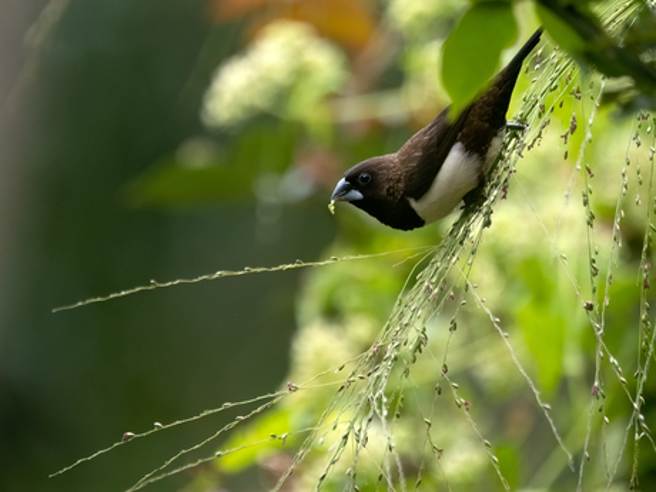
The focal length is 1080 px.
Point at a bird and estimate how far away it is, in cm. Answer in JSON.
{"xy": [437, 160], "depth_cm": 43.3}
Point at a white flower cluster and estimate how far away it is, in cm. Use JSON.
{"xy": [275, 77], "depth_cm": 54.7}
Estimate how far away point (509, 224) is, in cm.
46.3
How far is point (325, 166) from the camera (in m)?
0.571
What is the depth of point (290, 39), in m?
0.549
